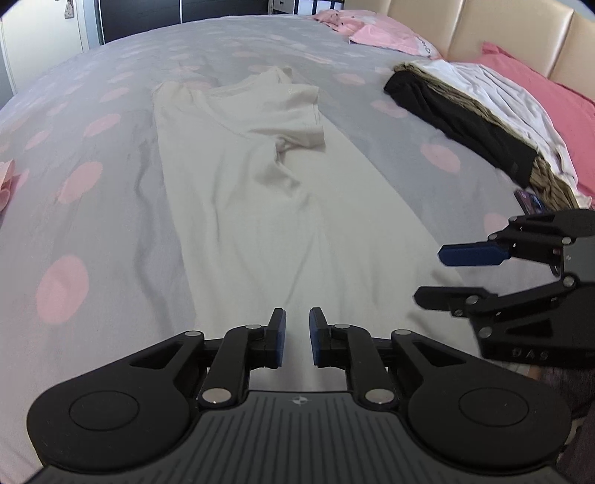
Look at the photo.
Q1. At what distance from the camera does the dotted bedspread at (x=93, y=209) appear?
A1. 0.239 metres.

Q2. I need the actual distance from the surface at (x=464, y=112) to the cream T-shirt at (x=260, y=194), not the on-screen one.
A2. 0.460 metres.

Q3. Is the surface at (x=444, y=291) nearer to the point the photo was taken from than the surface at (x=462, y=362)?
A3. No.

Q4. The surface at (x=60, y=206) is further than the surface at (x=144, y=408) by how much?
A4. 0.188 metres.

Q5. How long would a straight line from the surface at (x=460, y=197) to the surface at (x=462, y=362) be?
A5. 0.304 metres.

